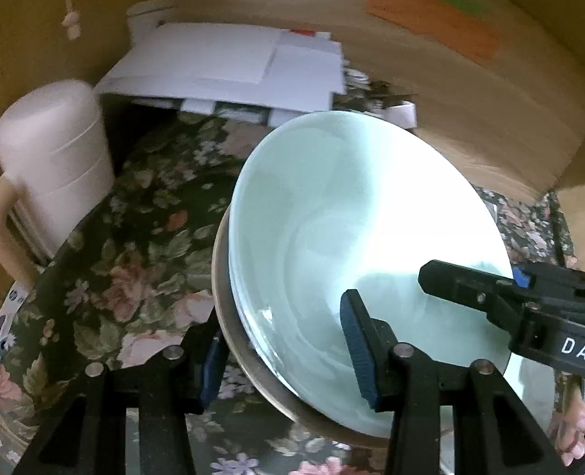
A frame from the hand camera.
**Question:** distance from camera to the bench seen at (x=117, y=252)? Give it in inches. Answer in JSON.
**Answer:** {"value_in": 7.2}

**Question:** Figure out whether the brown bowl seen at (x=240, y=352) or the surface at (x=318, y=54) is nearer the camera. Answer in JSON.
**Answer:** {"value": "brown bowl seen at (x=240, y=352)"}

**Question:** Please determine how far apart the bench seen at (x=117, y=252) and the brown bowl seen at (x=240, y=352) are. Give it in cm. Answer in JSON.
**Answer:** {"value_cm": 15.6}

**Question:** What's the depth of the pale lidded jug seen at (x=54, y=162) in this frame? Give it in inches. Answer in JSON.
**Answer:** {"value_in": 4.3}

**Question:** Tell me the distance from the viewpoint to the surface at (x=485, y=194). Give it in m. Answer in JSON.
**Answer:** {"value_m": 0.427}

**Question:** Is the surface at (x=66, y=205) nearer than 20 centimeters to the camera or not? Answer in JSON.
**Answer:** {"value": true}

